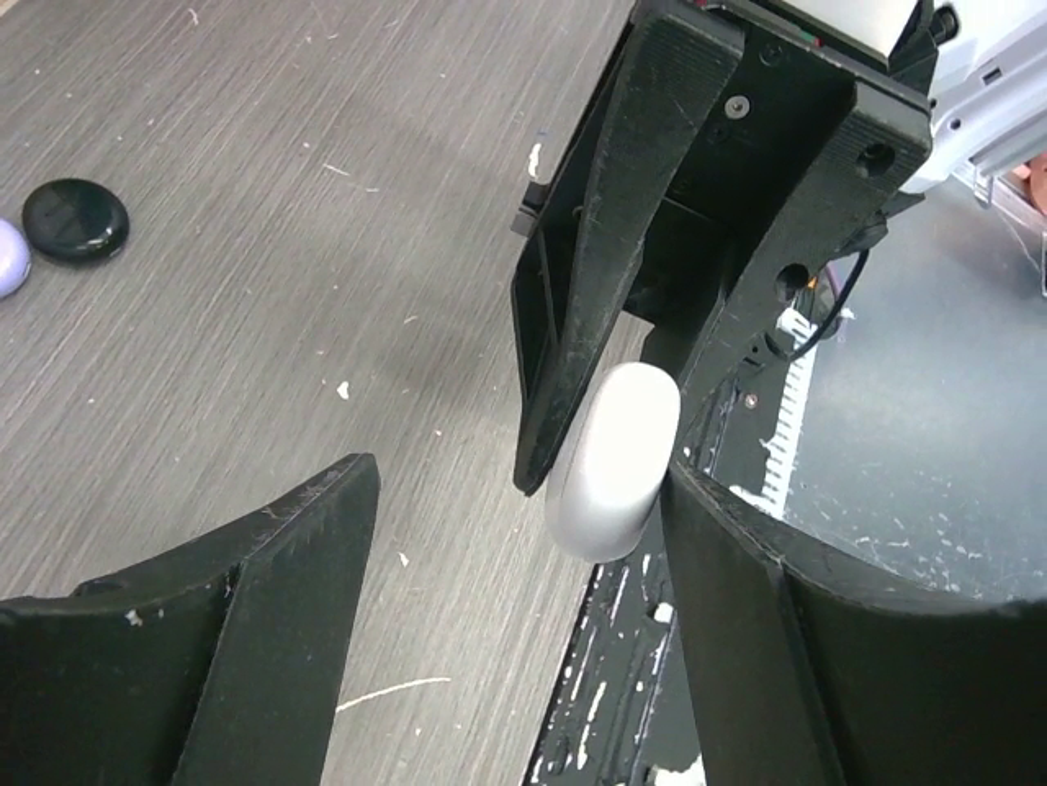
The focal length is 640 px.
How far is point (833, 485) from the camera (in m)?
0.502
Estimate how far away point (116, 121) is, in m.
0.382
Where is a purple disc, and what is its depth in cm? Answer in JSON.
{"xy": [12, 244], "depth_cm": 32.6}
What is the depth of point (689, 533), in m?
0.120
